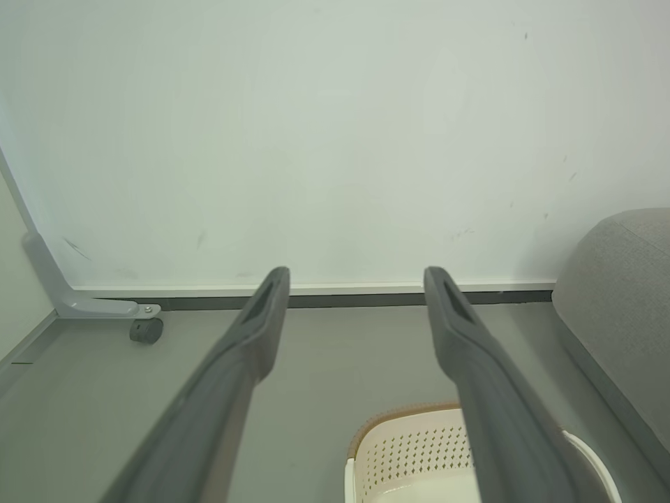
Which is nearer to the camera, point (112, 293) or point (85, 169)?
point (85, 169)

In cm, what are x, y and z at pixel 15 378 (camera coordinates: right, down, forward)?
(-60.8, 24.2, 63.3)

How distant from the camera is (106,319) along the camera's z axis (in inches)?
30.27

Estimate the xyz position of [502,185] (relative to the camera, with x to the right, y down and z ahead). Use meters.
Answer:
(0.349, -0.138, 0.682)

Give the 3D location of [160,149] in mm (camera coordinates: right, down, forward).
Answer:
(-316, -186, 631)

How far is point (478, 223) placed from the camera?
2.373 feet

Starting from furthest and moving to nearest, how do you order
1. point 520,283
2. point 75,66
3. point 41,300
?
point 520,283, point 41,300, point 75,66

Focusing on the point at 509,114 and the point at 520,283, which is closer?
the point at 509,114

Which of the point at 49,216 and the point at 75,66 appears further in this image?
the point at 49,216

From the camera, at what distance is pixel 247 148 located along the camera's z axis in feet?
2.083

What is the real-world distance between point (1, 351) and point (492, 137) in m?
0.959

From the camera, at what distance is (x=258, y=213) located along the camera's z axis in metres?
0.697

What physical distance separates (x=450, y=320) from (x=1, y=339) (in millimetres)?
783

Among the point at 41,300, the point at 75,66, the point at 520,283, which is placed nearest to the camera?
the point at 75,66

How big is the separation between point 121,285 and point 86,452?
0.351 metres

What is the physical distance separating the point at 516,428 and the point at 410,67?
0.631 m

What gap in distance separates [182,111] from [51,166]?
0.277 metres

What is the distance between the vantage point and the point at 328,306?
2.697ft

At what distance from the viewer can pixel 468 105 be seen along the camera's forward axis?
0.606 m

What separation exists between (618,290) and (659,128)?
0.385 m

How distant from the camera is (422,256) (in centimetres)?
75.9

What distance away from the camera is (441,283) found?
0.328ft

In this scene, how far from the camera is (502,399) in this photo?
2.58 inches
